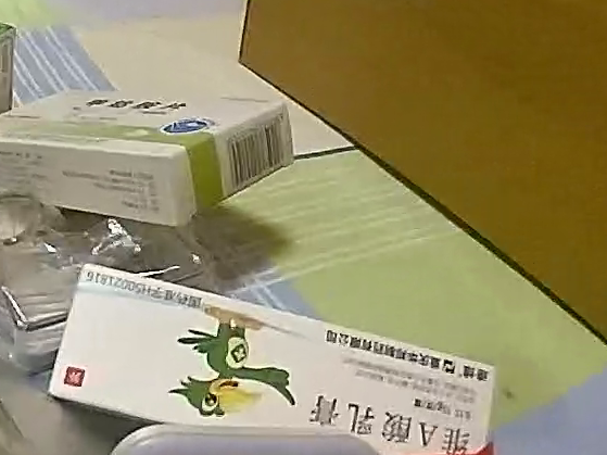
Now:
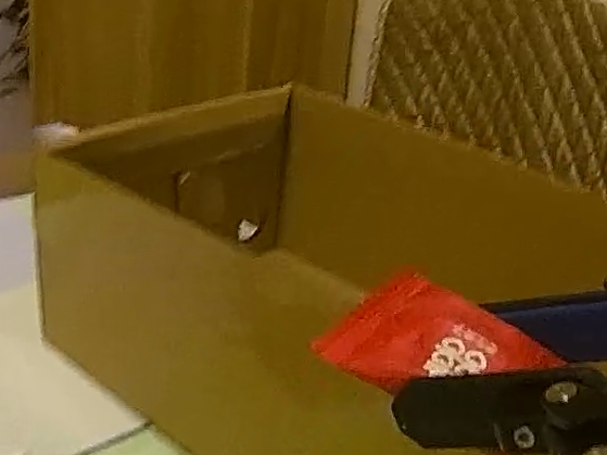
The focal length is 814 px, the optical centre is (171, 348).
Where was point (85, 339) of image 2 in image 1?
[287, 60]
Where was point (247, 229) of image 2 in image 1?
hidden
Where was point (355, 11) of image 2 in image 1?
out of view
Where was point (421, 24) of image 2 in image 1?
out of view
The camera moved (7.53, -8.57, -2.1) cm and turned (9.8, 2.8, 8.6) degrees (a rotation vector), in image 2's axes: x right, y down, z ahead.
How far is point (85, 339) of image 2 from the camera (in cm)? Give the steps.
Same point in image 1: (287, 60)
Lens distortion: too large to triangulate
Estimated depth ≈ 45.1 cm
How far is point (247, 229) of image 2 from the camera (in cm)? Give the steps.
Same point in image 1: hidden, so can't triangulate
Estimated depth ≈ 57.6 cm
